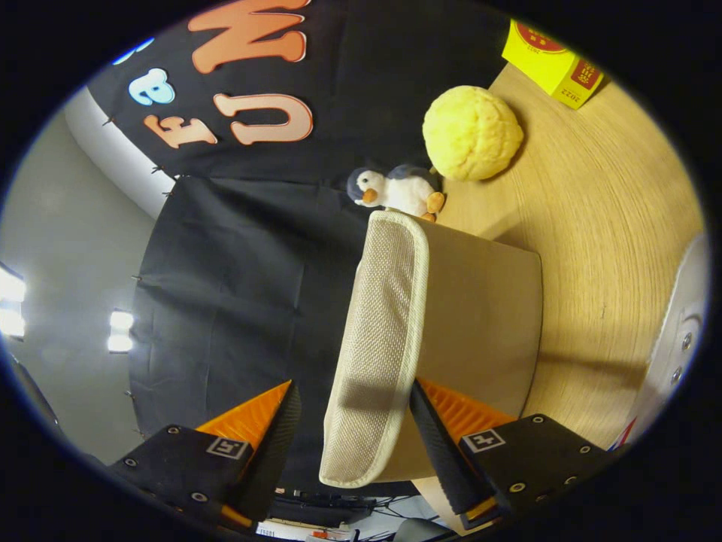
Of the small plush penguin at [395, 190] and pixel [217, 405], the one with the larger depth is pixel [217, 405].
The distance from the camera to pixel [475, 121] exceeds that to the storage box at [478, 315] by 41 mm.
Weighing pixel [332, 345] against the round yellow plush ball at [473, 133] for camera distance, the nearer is the round yellow plush ball at [473, 133].
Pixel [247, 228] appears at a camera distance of 1034 mm.
